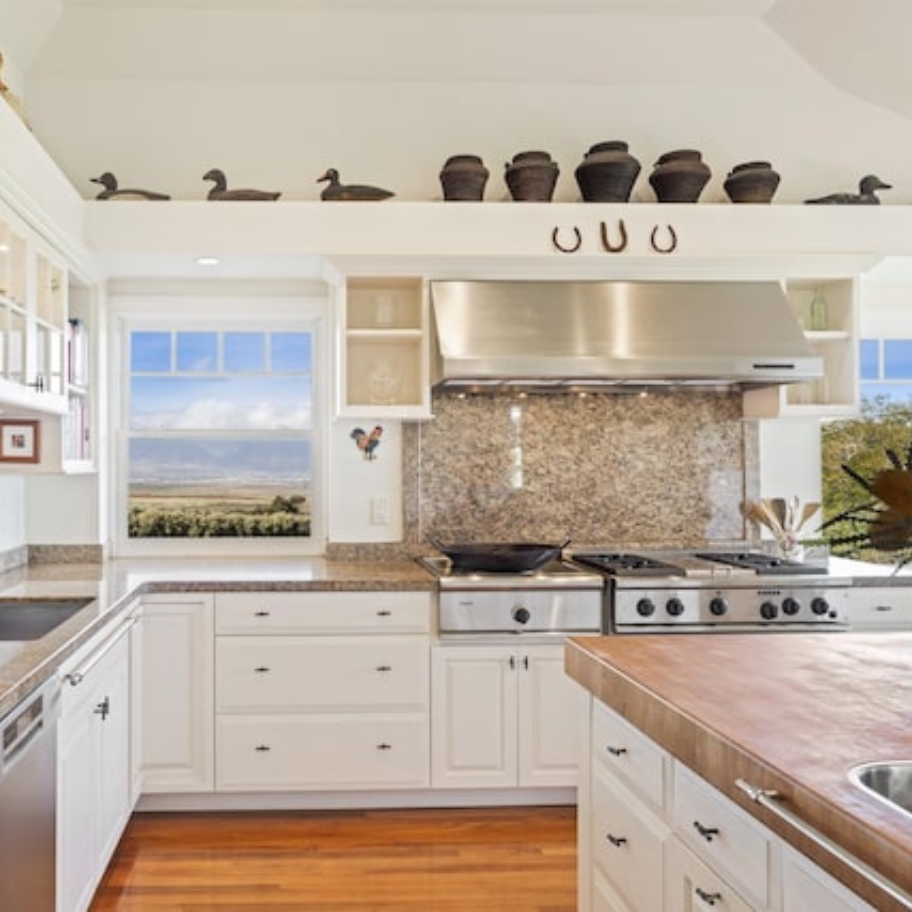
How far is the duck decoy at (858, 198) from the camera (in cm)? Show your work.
Edge pixels: (804, 200), (880, 200)
True size ≈ 32.3 cm
Apparent size = 880 − 804 = 76 px
Focal length ≈ 930 px
Depth = focal length × true size ÷ apparent size = 930 × 32.3 ÷ 76 = 395.2 cm
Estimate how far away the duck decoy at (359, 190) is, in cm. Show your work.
Edge pixels: (319, 194), (395, 194)
True size ≈ 30.7 cm
Apparent size = 395 − 319 = 76 px
Depth = focal length × true size ÷ apparent size = 930 × 30.7 ÷ 76 = 375.7 cm
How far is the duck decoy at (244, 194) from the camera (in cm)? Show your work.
Edge pixels: (207, 194), (281, 194)
True size ≈ 30.1 cm
Apparent size = 281 − 207 = 74 px
Depth = focal length × true size ÷ apparent size = 930 × 30.1 ÷ 74 = 378.3 cm
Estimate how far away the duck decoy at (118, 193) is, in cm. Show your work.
Edge pixels: (95, 196), (171, 197)
True size ≈ 31.1 cm
Apparent size = √((171 − 95)² + (197 − 196)²) = 76 px
Depth = focal length × true size ÷ apparent size = 930 × 31.1 ÷ 76 = 380.6 cm
